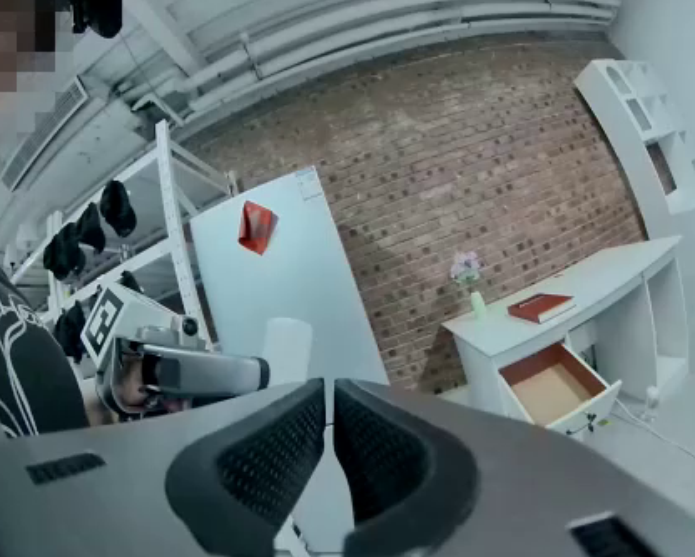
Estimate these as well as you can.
**Question:** What depth would a depth sensor at the camera report for the surface at (223,52)? No need to be exact.
**Answer:** 50 inches

**Question:** What depth would a depth sensor at the camera report for the surface at (226,270)? No need to be exact.
**Answer:** 34 inches

**Question:** What depth would a depth sensor at the camera report for the surface at (266,310)? No need to be exact.
**Answer:** 33 inches

**Question:** What depth would a depth sensor at the camera report for the surface at (146,122)? No need to be exact.
**Answer:** 54 inches

**Question:** What depth would a depth sensor at the camera report for the surface at (223,223)? No need to be exact.
**Answer:** 34 inches

**Question:** What depth would a depth sensor at the camera report for the surface at (149,82)? No need to be exact.
**Answer:** 43 inches

**Question:** Depth estimate for the surface at (483,335), please. No need to be exact.
**Answer:** 39 inches

**Question:** How far are the surface at (223,223) and the surface at (149,82) from each other? No need to be exact.
**Answer:** 56 inches

